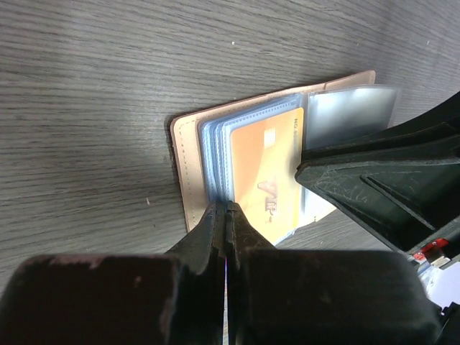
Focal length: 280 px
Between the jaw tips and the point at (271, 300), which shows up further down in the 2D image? The point at (271, 300)
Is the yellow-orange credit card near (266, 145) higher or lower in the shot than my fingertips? Higher
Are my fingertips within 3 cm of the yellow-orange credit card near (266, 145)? No
